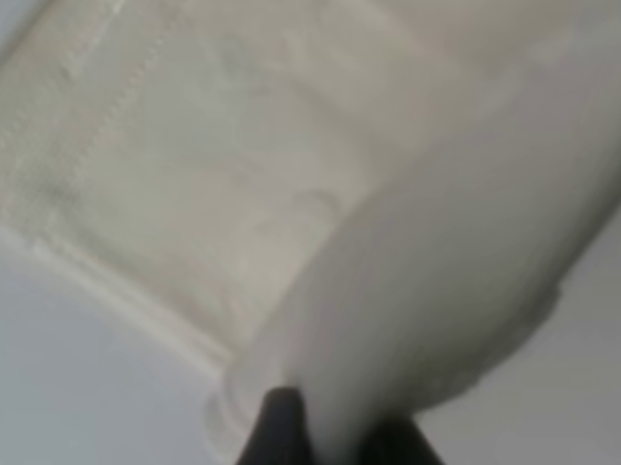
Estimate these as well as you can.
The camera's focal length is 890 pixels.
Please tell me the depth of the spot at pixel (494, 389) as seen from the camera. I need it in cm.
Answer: approximately 21.0 centimeters
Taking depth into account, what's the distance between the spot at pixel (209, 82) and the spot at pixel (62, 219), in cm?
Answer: approximately 4.8 centimeters
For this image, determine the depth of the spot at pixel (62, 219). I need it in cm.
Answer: approximately 21.2 centimeters
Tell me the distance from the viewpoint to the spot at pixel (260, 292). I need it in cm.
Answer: approximately 21.0 centimeters
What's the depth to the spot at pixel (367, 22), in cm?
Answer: approximately 21.2 centimeters
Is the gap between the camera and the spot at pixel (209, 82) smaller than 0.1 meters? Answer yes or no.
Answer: no
